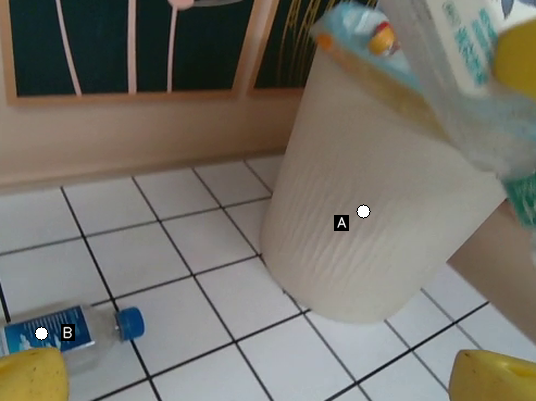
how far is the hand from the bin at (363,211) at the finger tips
34.4 cm
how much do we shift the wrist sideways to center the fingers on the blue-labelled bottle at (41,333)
18.0 cm left
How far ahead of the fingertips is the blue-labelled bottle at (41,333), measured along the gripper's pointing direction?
20.8 cm
